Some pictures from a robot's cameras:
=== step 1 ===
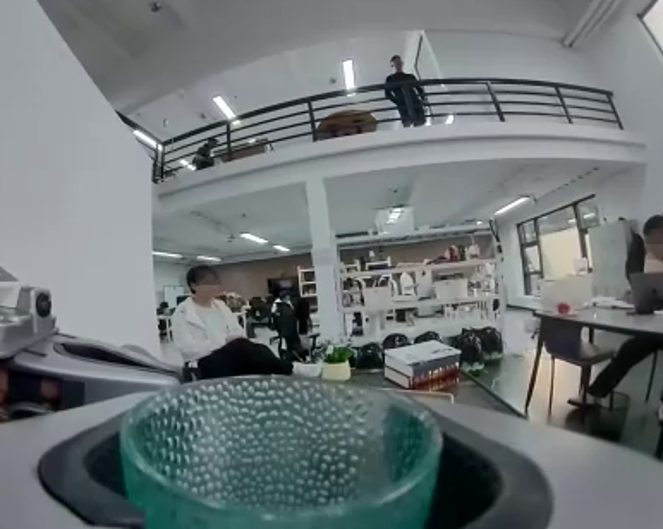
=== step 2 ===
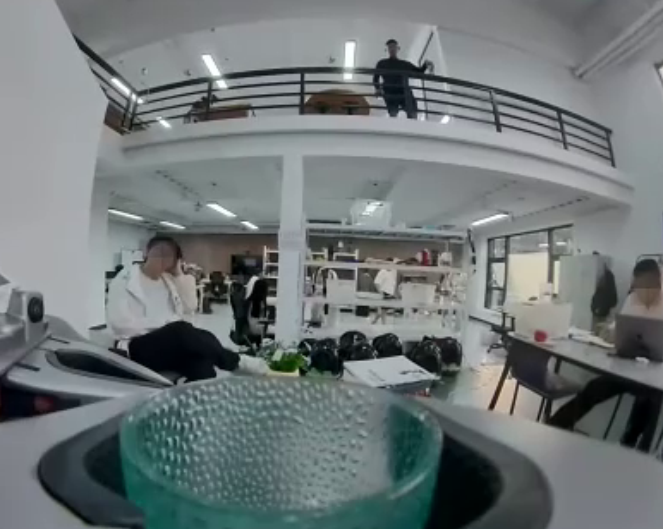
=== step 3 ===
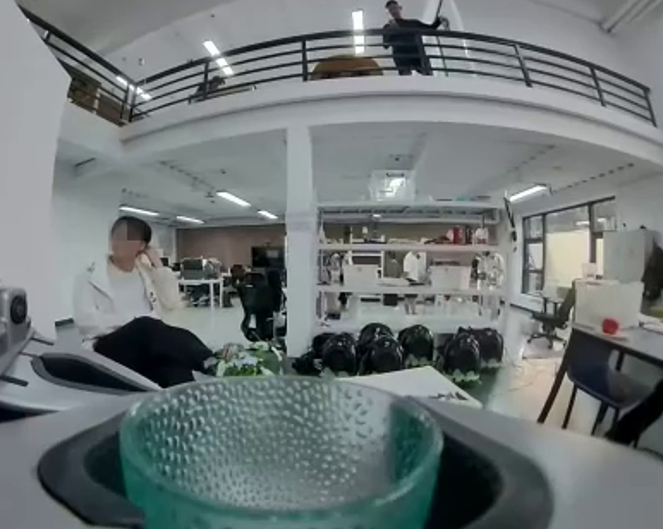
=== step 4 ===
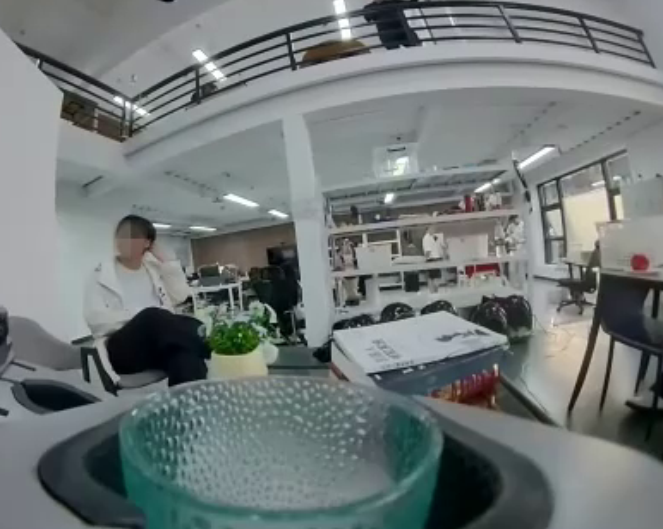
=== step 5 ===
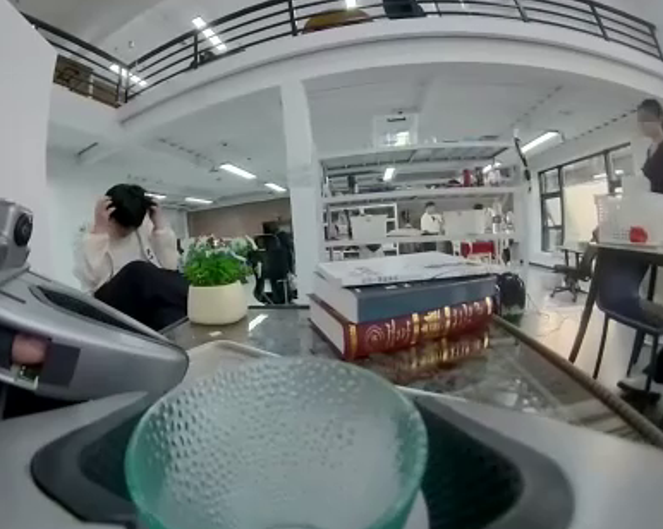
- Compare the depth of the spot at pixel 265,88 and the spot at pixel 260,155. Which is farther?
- the spot at pixel 260,155
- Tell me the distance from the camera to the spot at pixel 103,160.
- 3.43 m
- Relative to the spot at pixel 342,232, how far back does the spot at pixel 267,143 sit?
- 1.70 m
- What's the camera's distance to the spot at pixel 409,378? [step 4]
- 0.35 m
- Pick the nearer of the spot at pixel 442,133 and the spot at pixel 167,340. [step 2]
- the spot at pixel 167,340
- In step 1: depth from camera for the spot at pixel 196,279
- 1.69 m
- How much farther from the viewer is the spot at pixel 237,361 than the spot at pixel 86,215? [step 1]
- 0.51 m
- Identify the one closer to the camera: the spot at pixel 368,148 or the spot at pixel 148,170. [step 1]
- the spot at pixel 148,170
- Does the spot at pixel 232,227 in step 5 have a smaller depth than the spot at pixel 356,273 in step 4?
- no
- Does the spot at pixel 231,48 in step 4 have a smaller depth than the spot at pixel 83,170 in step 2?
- no
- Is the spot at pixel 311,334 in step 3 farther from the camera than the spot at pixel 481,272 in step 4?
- no
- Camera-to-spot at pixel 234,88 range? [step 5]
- 2.29 m
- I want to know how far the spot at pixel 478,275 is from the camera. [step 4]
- 5.07 m
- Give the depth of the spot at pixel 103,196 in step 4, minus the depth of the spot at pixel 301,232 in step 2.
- 0.71 m
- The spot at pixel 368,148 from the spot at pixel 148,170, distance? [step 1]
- 2.46 m
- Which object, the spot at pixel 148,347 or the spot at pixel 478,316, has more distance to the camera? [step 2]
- the spot at pixel 478,316
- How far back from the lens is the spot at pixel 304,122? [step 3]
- 2.42 m
